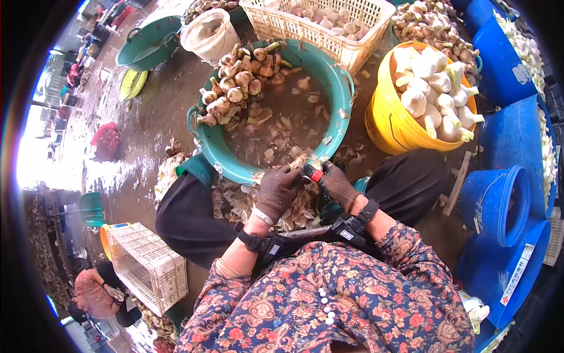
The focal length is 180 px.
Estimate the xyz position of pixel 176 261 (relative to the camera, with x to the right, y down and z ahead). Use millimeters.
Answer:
(-648, 441, 737)

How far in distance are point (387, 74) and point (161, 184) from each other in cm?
92.6

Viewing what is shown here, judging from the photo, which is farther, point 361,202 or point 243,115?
point 243,115

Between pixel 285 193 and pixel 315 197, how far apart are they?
0.34 m

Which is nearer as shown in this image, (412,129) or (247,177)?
(412,129)

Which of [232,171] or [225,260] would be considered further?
[232,171]

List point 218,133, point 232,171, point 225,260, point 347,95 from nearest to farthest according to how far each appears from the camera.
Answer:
point 225,260 → point 347,95 → point 232,171 → point 218,133

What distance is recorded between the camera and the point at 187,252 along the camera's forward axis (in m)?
0.36

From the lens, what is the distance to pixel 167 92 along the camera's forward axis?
32.06 inches

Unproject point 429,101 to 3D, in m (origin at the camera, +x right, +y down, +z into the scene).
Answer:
(0.309, -0.179, 0.312)

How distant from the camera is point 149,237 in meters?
0.81

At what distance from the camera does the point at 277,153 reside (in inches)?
25.46

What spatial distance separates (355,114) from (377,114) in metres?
0.19

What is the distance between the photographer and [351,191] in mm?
340

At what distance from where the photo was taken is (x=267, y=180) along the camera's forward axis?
36.7 cm

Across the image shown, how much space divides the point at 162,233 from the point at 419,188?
2.047 ft

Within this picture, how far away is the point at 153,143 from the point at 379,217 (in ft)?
3.93

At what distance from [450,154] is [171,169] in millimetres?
1255

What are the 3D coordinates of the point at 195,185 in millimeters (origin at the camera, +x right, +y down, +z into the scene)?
(-306, 19, 485)

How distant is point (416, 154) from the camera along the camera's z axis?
361 millimetres

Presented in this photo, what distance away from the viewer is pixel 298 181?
39.3 centimetres

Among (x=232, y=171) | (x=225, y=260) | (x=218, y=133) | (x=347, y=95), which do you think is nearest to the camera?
(x=225, y=260)

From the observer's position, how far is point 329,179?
1.182 ft
